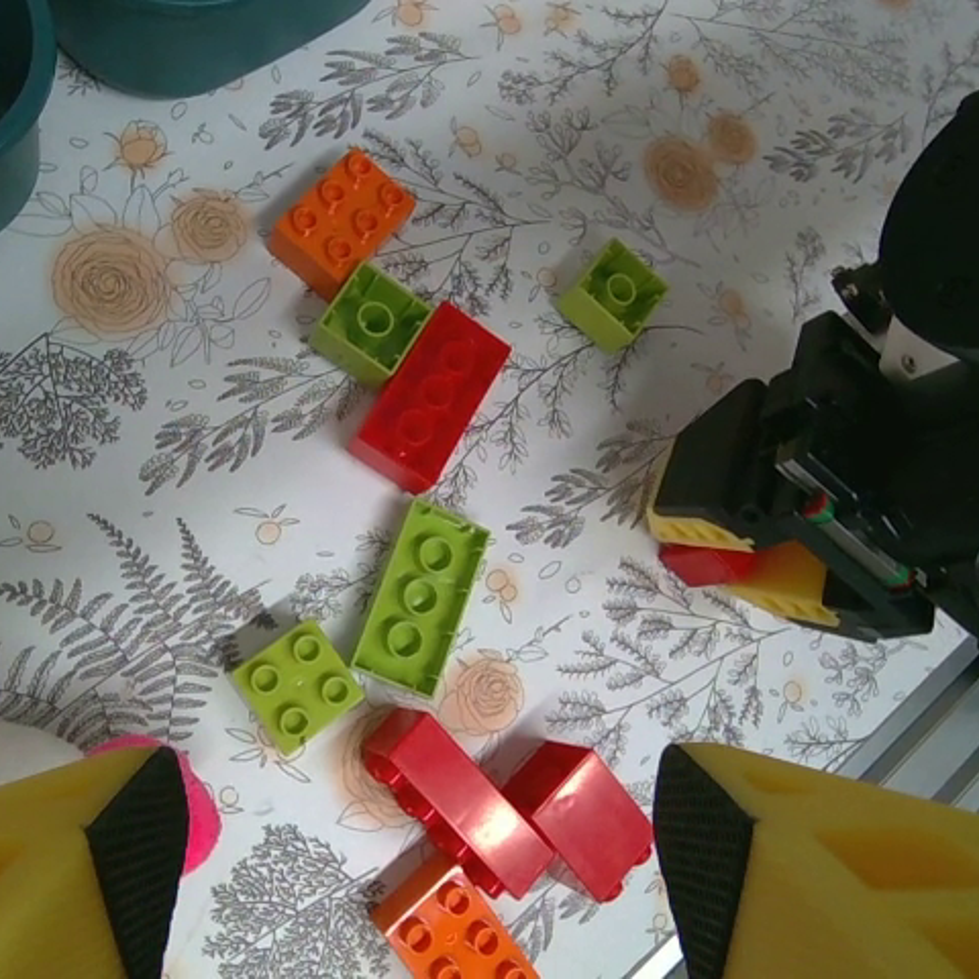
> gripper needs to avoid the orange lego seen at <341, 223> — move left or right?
right
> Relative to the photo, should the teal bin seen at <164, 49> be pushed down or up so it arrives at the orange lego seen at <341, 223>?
down
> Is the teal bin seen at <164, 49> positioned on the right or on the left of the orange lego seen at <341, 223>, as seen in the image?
left
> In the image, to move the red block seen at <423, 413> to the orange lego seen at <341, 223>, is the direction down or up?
up
